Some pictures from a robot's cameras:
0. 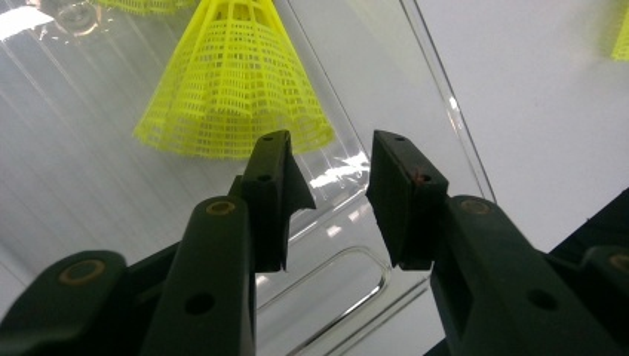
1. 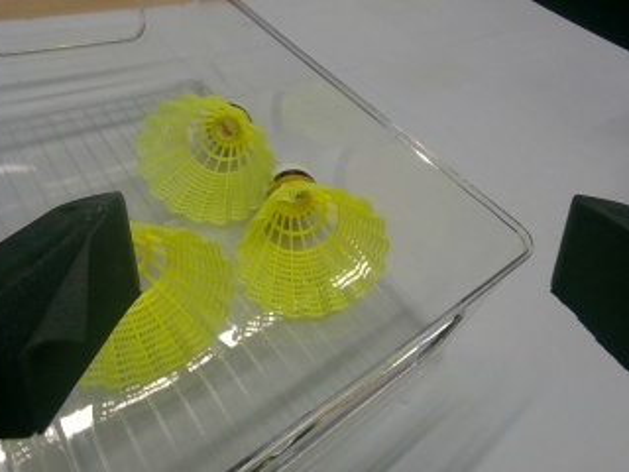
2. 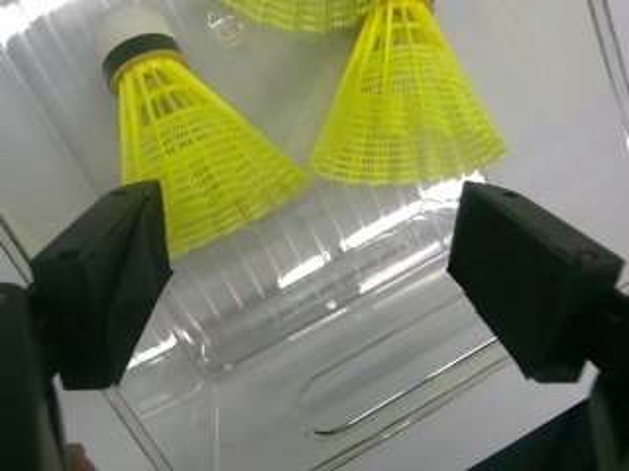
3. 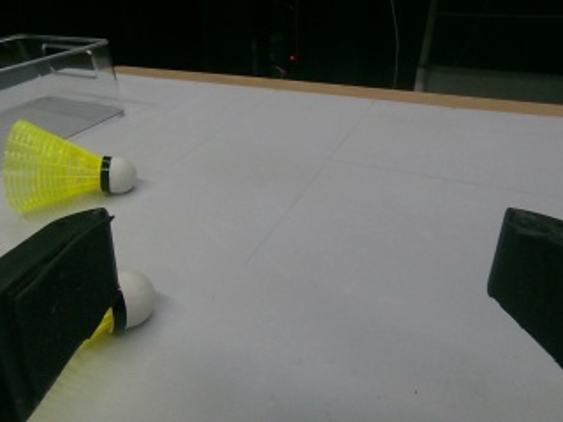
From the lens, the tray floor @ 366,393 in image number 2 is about 20.6 cm away.
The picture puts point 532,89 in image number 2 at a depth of 19.8 cm.
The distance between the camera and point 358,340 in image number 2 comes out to 19.9 cm.
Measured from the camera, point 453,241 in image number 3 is 22.4 cm away.
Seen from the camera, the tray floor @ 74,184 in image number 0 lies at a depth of 12.9 cm.
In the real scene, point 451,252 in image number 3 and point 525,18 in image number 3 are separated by 138.3 cm, point to point.
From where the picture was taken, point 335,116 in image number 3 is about 38.3 cm away.
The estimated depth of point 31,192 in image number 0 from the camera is 12.5 cm.
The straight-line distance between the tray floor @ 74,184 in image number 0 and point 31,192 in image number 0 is 1.5 cm.
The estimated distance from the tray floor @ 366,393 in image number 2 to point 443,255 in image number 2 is 7.5 cm.
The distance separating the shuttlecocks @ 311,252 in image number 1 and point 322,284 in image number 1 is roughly 1.6 cm.
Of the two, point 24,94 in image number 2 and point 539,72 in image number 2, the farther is point 539,72 in image number 2.
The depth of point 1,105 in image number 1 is 26.4 cm.
